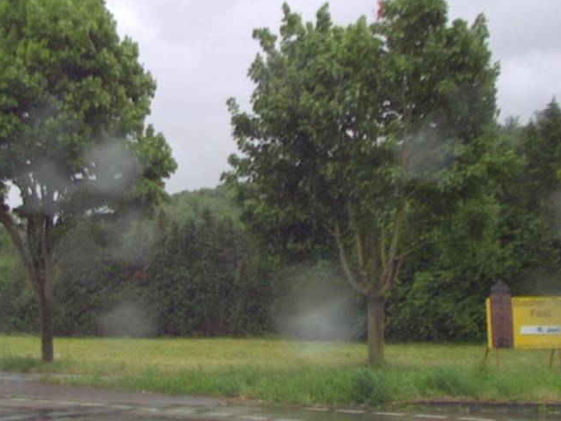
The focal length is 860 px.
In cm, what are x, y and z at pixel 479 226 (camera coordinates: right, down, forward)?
(456, 42, 2159)

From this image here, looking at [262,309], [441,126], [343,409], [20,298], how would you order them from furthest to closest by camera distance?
[20,298], [262,309], [441,126], [343,409]

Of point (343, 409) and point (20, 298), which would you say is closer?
point (343, 409)

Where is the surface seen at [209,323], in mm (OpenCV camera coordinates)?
(-4645, 7198, 56597)

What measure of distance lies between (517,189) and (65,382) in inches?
1473

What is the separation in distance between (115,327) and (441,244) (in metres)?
43.8

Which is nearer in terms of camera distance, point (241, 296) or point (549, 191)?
point (549, 191)

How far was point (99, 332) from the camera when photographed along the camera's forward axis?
62558mm

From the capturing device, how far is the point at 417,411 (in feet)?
49.9

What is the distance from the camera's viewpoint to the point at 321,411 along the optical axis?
51.1 ft

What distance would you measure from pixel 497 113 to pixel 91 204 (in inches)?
444

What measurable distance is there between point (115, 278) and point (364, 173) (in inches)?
1842

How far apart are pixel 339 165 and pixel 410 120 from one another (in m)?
2.34

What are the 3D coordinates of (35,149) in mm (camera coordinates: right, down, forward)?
(-6153, -1543, 21317)

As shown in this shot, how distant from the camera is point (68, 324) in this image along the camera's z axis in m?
64.6

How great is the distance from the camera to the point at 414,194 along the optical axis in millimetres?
22573

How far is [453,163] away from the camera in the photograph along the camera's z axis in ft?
71.2

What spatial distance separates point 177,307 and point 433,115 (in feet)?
132

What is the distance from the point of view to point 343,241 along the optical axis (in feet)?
70.2

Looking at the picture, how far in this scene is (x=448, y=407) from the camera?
15.2 m

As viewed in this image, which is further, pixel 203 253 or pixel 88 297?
pixel 88 297

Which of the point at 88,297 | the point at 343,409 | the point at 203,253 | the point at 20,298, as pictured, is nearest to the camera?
the point at 343,409

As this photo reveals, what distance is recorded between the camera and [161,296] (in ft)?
197
